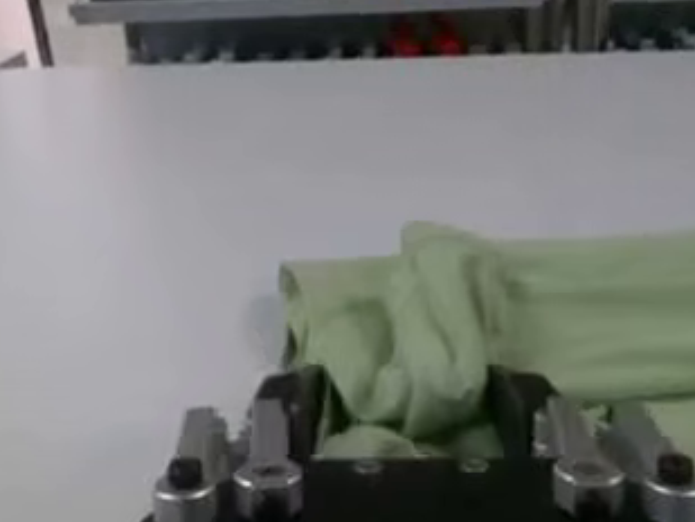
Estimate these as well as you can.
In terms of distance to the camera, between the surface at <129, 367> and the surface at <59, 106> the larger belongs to the surface at <59, 106>.
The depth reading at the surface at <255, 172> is 0.37 m.
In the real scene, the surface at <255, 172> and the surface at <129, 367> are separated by 0.15 m, point to point.
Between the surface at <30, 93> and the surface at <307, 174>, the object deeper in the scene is the surface at <30, 93>.
